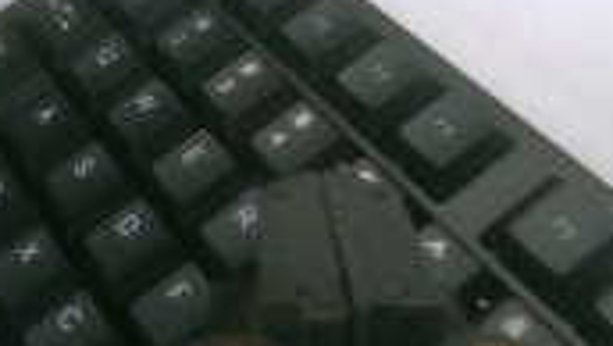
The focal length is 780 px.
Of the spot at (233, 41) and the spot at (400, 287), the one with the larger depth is the spot at (233, 41).
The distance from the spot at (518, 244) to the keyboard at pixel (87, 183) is 8.5 centimeters.
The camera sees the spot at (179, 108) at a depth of 16.2 centimeters.
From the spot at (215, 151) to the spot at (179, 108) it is 1.4 centimeters.
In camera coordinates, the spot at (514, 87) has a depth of 18.0 centimeters.
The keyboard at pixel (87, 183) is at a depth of 15.7 centimeters.
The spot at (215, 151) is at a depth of 15.5 centimeters.
